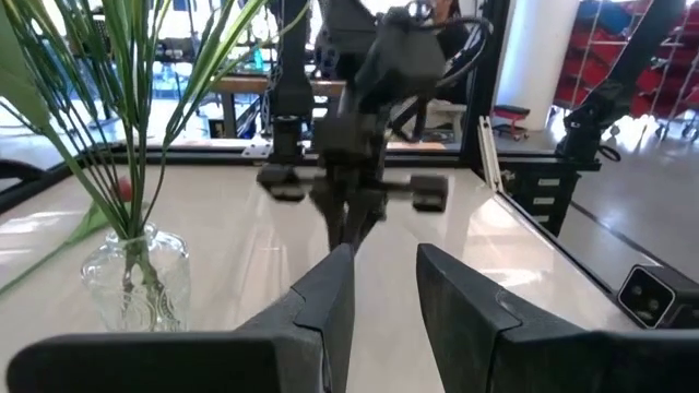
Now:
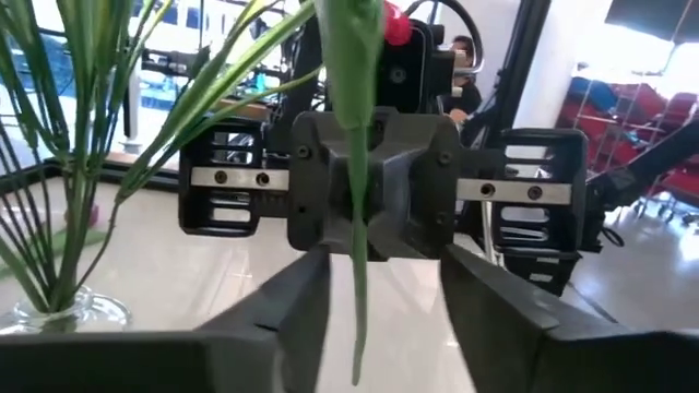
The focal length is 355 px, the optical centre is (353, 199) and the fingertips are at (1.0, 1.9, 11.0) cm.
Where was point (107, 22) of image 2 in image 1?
[138, 6]
